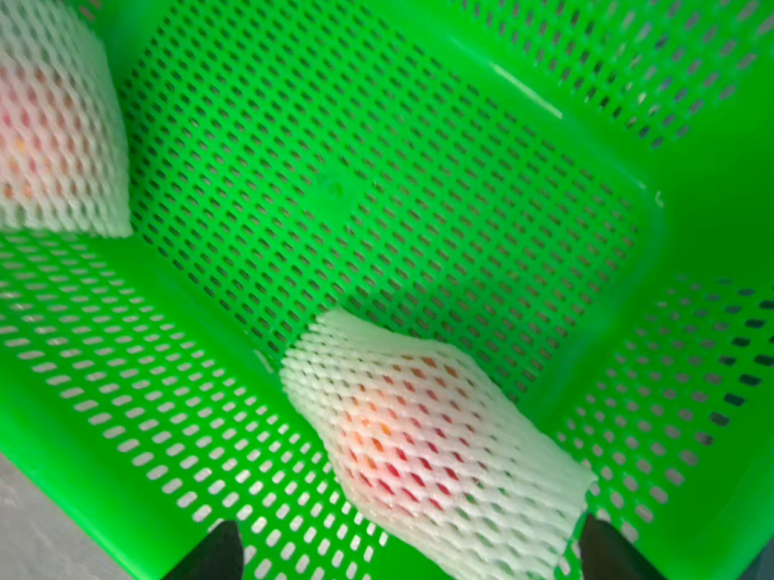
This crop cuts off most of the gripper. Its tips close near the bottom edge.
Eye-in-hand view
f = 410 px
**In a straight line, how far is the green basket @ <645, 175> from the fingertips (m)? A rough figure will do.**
0.19

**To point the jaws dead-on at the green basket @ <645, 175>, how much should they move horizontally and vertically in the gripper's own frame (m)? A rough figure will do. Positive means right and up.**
(0.11, 0.06)

